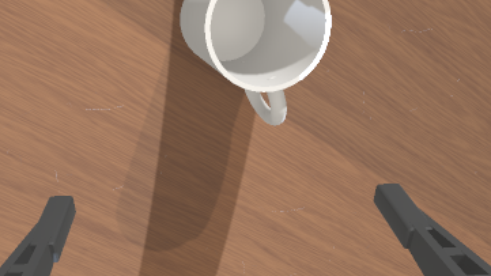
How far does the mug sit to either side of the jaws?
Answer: 1.9 in to the right
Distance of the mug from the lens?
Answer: ~13.4 in
